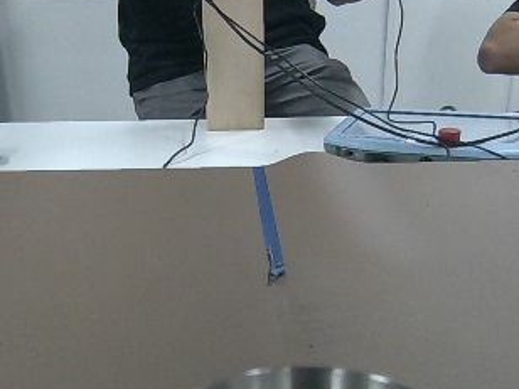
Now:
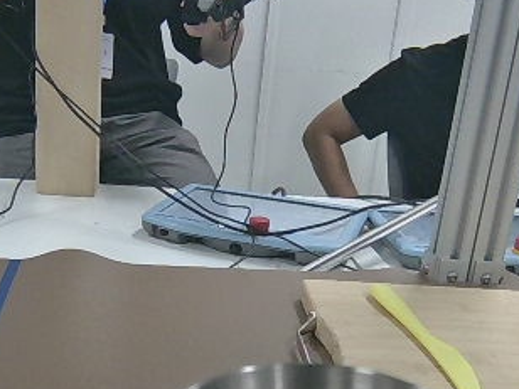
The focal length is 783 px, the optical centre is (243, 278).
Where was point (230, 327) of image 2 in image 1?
[501, 208]
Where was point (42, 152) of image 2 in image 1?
[213, 87]
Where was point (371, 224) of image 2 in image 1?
out of view
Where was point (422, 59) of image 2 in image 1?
out of view
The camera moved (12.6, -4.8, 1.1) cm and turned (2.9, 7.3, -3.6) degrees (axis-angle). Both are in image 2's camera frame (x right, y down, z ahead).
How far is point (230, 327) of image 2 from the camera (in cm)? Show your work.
In image 1: (501, 208)
Lens distortion: small
Corrected for the turn = (501, 208) rotated by (-2.9, -7.3, 3.6) degrees = (396, 262)
Parallax in x = 396 - 230 = 166 px
Pixels from centre = 396 - 243 = 153 px
Depth = (focal length * move right - pixels from centre * move ahead) / parallax = (783 * 12.6 - 153 * 1.1) / 166 = (9865.8 - 168.3) / 166 = 9697.5 / 166 = 58.4 cm
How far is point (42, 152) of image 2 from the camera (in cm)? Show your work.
In image 1: (213, 87)
Lens distortion: small
Corrected for the turn = (213, 87) rotated by (-2.9, -7.3, 3.6) degrees = (124, 122)
Parallax in x = 124 - 42 = 82 px
Pixels from centre = 124 - 243 = -119 px
Depth = (focal length * move right - pixels from centre * move ahead) / parallax = (783 * 12.6 - (-119) * 1.1) / 82 = (9865.8 - (-130.9)) / 82 = 9996.7 / 82 = 121.9 cm
